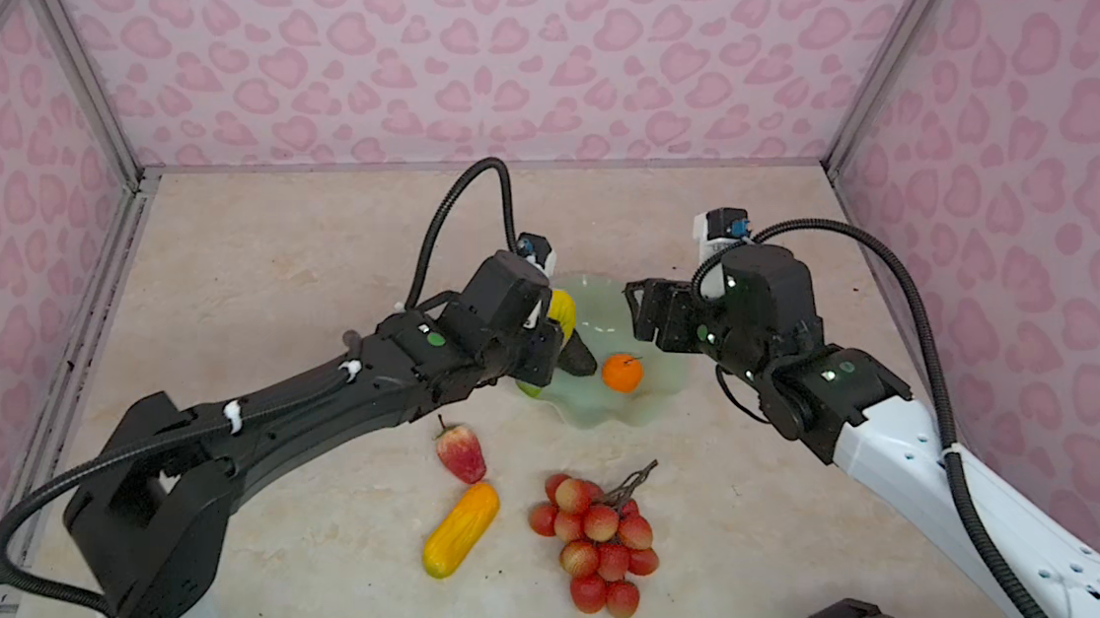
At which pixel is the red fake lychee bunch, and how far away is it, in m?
(607, 542), 0.795 m
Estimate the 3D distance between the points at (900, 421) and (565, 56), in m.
0.725
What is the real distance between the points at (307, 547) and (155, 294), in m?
0.448
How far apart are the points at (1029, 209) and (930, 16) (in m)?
0.302
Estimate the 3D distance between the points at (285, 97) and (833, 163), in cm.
91.5
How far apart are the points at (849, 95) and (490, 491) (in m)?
0.842
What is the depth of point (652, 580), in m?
0.816
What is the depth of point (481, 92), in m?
1.164
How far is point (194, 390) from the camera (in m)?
0.973
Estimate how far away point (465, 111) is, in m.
1.185
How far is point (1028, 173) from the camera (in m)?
0.877
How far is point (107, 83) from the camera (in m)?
1.139
